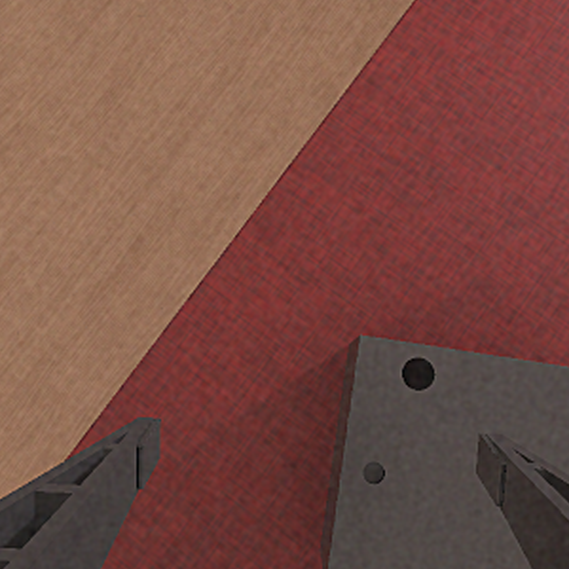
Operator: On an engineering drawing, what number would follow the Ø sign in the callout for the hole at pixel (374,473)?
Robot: 0.010 metres
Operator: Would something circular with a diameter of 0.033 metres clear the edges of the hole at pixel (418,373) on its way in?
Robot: nope
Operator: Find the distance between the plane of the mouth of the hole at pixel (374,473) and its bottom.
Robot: 0.006 metres
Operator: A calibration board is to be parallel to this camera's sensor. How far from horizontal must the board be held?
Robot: 9°
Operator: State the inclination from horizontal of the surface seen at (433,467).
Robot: 0°
